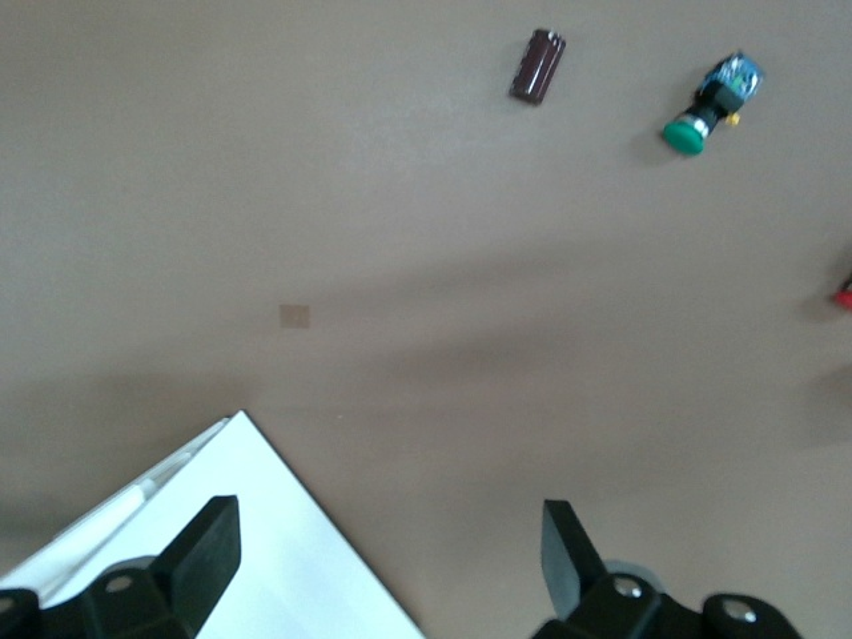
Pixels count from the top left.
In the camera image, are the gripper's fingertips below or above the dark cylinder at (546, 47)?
below
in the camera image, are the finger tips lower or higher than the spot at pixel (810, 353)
lower
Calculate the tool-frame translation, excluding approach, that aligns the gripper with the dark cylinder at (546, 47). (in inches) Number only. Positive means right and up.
4.3, 10.0
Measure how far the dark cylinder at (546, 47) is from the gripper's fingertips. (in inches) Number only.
15.7
